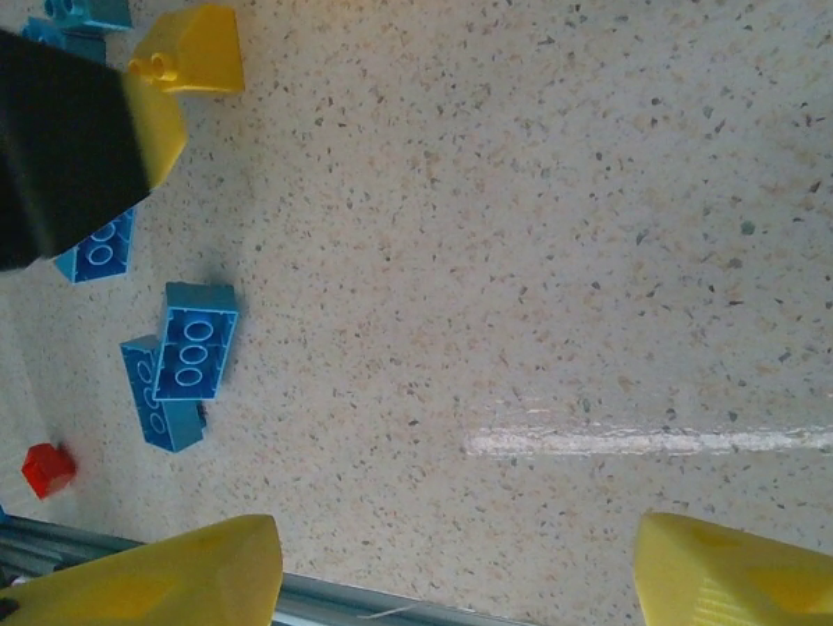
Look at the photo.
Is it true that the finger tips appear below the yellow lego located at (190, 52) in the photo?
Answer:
Yes.
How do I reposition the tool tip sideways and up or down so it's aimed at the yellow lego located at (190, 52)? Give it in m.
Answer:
0.102 metres to the left; 0.079 metres up.
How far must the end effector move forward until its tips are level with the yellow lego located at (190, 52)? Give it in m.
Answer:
0.168 metres.
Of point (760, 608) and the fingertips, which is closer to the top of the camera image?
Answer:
The fingertips.
